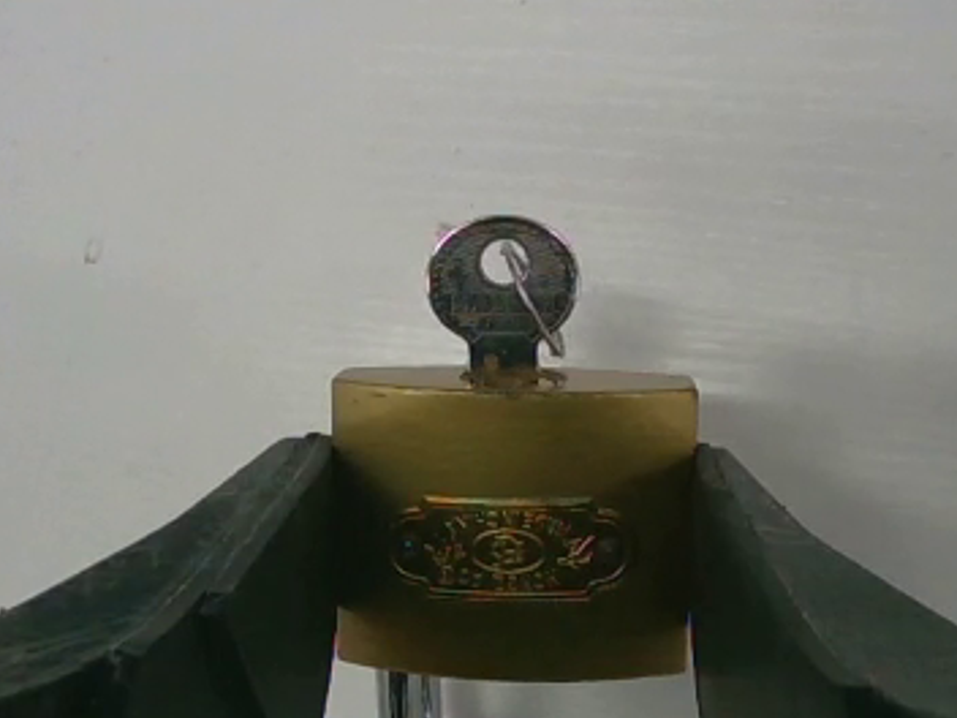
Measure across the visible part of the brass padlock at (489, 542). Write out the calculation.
Physical size ≈ 4.4 cm
Edge pixels: (346, 546), (686, 538)
Size in pixels = √((686 − 346)² + (546 − 538)²) = 340 px
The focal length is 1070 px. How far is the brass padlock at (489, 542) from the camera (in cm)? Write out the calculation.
Depth = focal length × physical size / size in pixels = 1070 × 4.4 / 340 = 13.8 cm
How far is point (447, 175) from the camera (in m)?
0.21
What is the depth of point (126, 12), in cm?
22.6
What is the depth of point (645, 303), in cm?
19.7
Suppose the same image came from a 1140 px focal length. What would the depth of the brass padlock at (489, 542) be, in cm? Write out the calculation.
Depth = focal length × physical size / size in pixels = 1140 × 4.4 / 340 = 14.8 cm
